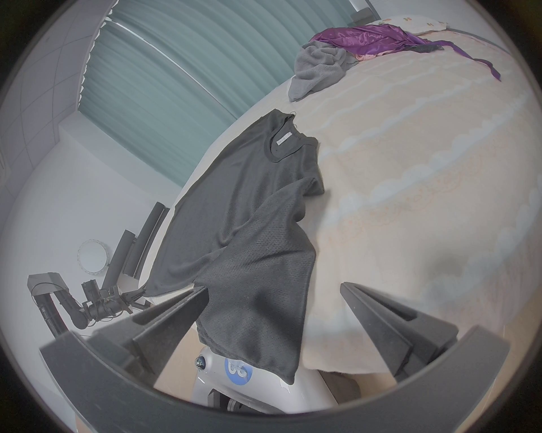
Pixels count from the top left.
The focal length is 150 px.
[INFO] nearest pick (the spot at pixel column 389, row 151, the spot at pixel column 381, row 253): The spot at pixel column 381, row 253
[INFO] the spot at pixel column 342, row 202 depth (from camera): 0.112 meters
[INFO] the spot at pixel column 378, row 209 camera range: 0.090 meters
